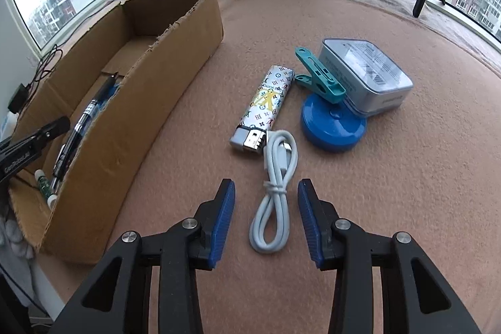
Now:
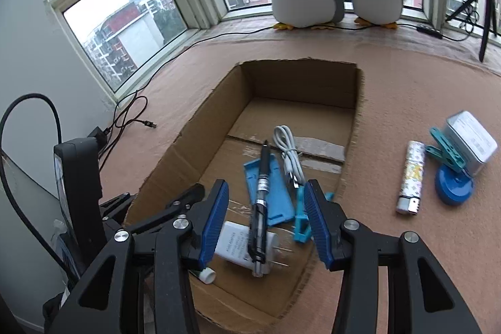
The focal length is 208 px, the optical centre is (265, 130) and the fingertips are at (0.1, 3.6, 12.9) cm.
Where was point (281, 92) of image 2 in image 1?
[154, 27]
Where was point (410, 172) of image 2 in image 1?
[259, 98]
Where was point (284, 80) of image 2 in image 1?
[154, 14]
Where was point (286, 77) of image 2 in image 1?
[155, 11]
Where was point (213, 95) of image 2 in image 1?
[89, 32]
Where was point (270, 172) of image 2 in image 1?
[106, 98]
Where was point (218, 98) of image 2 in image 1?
[93, 35]
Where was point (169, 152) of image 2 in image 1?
[44, 85]
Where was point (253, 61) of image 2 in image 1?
out of view
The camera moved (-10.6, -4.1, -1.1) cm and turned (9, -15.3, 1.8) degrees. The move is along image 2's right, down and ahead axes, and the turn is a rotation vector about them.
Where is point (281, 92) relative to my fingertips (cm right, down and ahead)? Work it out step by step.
Same point in image 1: (154, 27)
Lens distortion: too large to triangulate
Depth by eye ≈ 28.1 cm
Right of the camera = (x − centre x) × depth / focal length = (281 − 265) × 28.1 / 208 = 2.2 cm
Down from the camera = (y − centre y) × depth / focal length = (92 − 130) × 28.1 / 208 = -5.1 cm
Offset = (right, down, depth) − fingertips = (2.2, -5.1, 28.1) − (0.1, 3.6, 12.9) = (2.1, -8.7, 15.2) cm
Between the fingers? no
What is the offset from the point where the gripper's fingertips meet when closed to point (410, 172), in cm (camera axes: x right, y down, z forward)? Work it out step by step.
Same point in image 1: (259, 98)
Lens distortion: too large to triangulate
Depth by eye ≈ 16.4 cm
Right of the camera ≈ 14.2 cm
Down from the camera ≈ 4.1 cm
Offset = (right, down, depth) − fingertips = (14.2, 4.1, 16.4) − (0.1, 3.6, 12.9) = (14.1, 0.5, 3.5) cm
Between the fingers? no
